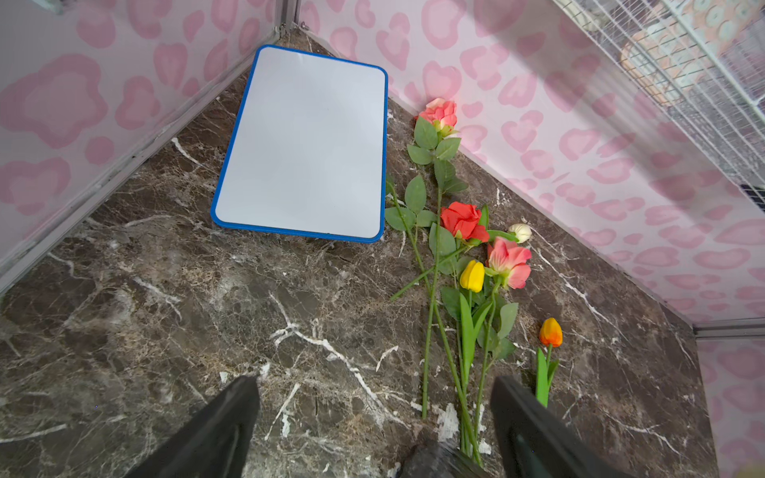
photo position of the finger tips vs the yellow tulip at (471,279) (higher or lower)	lower
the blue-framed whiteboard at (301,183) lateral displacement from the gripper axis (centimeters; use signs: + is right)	-9.5
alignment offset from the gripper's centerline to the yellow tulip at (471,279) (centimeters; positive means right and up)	14.8, -14.7
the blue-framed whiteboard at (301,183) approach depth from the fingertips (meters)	0.283
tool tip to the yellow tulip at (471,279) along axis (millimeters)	272
